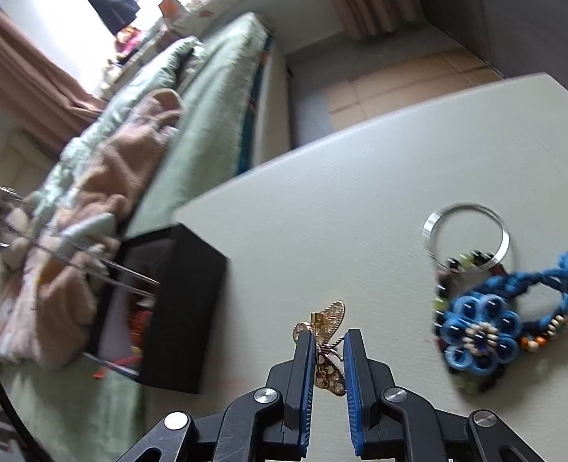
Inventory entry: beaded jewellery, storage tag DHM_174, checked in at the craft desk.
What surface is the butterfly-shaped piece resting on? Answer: A white tabletop.
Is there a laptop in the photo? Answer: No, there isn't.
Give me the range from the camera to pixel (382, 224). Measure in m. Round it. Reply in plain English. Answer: 0.18m or so.
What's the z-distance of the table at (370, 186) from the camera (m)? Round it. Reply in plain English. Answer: It's 0.20m away.
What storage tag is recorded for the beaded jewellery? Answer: The recorded storage tag is DHM_174.
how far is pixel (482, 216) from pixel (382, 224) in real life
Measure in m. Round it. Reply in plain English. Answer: Close to 0.07m.
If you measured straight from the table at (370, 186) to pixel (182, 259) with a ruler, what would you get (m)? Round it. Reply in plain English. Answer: Estimated: 0.15m.
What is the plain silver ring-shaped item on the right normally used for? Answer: It looks like a metal ring, which is normally used for holding keys or other small things together.
